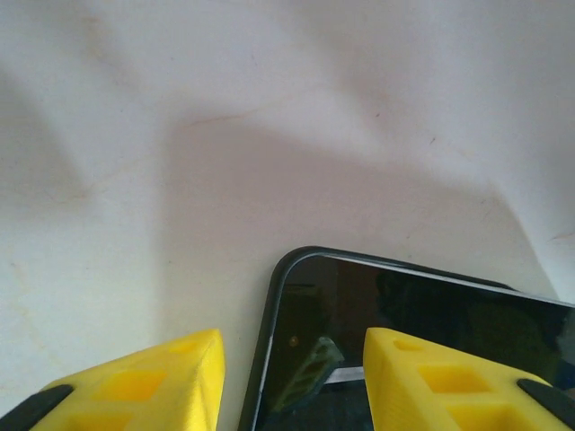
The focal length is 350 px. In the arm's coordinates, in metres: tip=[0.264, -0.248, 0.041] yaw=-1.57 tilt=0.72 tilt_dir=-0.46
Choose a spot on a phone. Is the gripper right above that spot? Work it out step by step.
Phone: pixel (328, 295)
Going straight down, the gripper lands at: (271, 335)
Error right in the picture ≈ 0.020 m
Error up in the picture ≈ 0.012 m
Picture right, in the arm's axes = (cos(yaw), sin(yaw)) = (cos(-1.57), sin(-1.57)) = (0.001, -1.000)
Picture up, in the arm's axes = (-sin(yaw), cos(yaw)) = (1.000, 0.001)
Move = error right · picture right + error up · picture up = 0.020 · (0.001, -1.000) + 0.012 · (1.000, 0.001) = (0.012, -0.020) m
New position = tip + move = (0.264, -0.248) + (0.012, -0.020) = (0.276, -0.268) m
Length of the move = √(0.012² + (-0.020)²) = 0.023 m
Lined up (within 0.02 m)? 0.023 ≥ 0.02, so no
